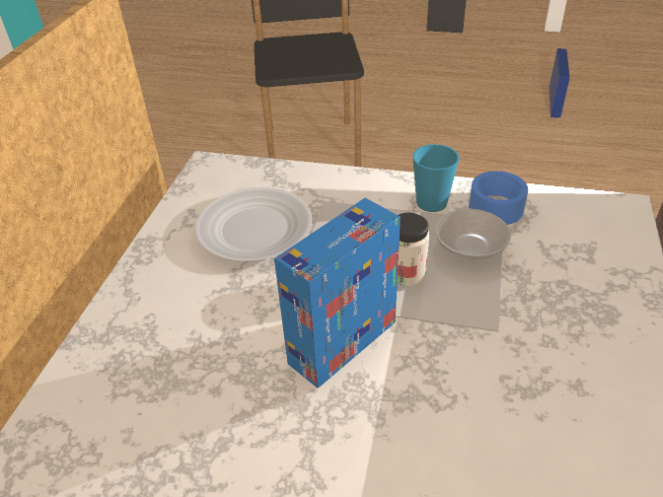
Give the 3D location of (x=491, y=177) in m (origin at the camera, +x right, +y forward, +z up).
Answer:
(0.290, 1.151, 0.130)

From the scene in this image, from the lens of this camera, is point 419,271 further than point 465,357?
Yes

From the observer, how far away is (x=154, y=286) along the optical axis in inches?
40.68

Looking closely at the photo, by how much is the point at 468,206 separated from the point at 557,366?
37.1 centimetres

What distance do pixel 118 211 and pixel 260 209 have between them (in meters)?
0.302

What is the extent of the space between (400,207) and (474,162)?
5.852 feet

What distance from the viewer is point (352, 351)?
89.4 cm

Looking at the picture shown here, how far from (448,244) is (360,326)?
276mm

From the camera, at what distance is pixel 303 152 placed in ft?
9.696

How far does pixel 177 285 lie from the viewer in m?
1.033

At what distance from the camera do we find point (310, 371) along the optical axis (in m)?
0.858

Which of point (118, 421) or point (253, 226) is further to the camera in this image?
point (253, 226)

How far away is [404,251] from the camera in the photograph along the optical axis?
0.957 metres

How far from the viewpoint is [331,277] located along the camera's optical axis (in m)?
0.763

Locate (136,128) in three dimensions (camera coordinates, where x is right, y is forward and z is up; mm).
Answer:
(-394, 1278, 242)

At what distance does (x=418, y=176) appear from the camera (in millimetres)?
1108

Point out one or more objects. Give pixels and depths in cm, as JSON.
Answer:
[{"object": "box", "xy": [338, 289], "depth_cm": 78.9}, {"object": "cup", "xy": [434, 179], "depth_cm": 109.4}, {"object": "jar", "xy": [412, 248], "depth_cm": 95.1}]

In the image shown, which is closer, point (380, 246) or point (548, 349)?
point (380, 246)
